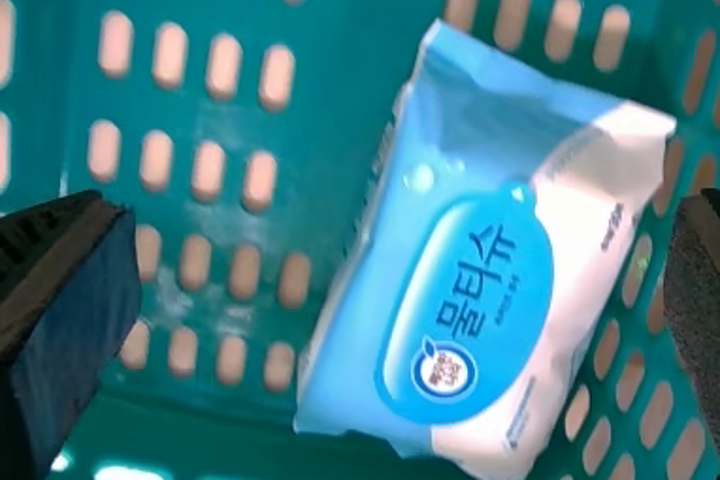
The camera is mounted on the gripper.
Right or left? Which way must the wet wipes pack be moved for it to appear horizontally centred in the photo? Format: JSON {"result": "left"}
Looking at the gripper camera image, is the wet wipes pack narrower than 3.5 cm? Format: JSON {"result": false}
